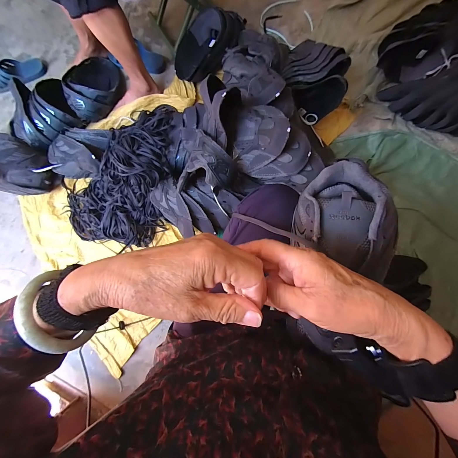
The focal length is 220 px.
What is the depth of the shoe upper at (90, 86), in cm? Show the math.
Opposite edges: (67, 103), (122, 74)
Real size ≈ 24.5 cm
Size in the image = √((122 − 67)² + (103 − 74)²) = 62 px
Depth = focal length × real size / size in the image = 220 × 24.5 / 62 = 86.9 cm
